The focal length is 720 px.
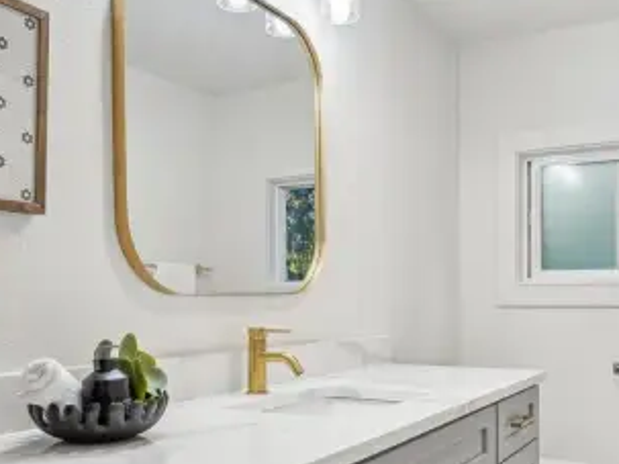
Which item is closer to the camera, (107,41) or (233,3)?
(107,41)

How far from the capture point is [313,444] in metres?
1.10

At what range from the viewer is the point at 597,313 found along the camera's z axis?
2.97 m

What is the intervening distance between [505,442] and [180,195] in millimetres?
1058

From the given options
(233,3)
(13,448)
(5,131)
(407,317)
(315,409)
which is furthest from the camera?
(407,317)

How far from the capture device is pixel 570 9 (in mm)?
3021

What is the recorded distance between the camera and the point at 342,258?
2.37m

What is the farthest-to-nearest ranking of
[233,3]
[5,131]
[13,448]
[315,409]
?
[233,3]
[315,409]
[5,131]
[13,448]

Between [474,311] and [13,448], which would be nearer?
[13,448]

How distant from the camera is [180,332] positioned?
5.70 ft

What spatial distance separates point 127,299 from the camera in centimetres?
160

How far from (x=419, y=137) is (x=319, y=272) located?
995 mm

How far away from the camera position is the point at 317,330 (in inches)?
87.4

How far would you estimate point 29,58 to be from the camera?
4.68ft

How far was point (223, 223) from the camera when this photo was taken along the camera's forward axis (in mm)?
1871

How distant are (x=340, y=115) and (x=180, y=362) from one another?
3.52 ft

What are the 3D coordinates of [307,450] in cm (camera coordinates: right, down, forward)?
(0, 33, 105)

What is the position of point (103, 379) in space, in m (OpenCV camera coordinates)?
(-0.32, 0.23, 1.14)

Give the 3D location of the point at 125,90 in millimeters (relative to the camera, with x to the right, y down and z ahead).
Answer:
(-388, -292, 1625)

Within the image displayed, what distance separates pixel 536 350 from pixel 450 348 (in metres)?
0.37

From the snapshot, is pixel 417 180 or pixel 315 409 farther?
pixel 417 180

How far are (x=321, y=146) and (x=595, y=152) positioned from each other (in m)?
1.47

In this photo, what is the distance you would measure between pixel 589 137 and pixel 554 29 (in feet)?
1.67
